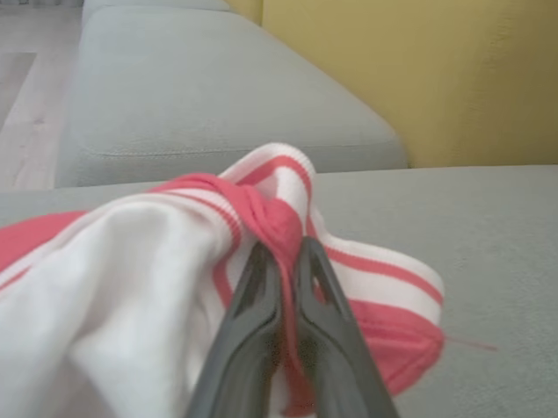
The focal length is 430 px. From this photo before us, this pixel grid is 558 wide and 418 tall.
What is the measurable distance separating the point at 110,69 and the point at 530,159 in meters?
0.80

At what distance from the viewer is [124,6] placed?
1.40 m

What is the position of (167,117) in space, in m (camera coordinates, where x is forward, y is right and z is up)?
(0.653, -0.168, 0.139)

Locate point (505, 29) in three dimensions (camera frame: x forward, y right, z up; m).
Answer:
(0.626, 0.337, 0.267)

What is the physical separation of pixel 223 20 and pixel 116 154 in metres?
0.89

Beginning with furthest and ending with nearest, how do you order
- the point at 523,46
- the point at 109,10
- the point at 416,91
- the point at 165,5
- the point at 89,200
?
the point at 165,5
the point at 109,10
the point at 416,91
the point at 523,46
the point at 89,200

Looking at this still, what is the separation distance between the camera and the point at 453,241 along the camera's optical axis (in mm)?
396

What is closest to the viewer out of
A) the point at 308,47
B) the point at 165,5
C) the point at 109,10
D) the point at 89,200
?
the point at 89,200

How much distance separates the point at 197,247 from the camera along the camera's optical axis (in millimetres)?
96

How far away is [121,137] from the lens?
0.61 metres

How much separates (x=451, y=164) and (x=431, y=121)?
83 mm

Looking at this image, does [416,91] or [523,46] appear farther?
[416,91]

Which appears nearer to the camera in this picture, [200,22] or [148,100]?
[148,100]

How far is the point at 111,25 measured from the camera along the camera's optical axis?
1.14m

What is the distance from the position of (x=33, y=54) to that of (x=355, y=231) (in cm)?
223.9

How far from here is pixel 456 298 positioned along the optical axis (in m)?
0.33

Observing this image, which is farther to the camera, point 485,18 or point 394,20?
point 394,20

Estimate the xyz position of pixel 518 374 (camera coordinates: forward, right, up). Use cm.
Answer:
(27.8, 16.0, -11.0)

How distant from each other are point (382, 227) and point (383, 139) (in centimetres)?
37.6

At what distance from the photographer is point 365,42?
924 millimetres

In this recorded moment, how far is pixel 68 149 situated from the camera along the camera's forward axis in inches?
24.50

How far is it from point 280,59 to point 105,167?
0.56 metres

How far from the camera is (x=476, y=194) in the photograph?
49.0 centimetres
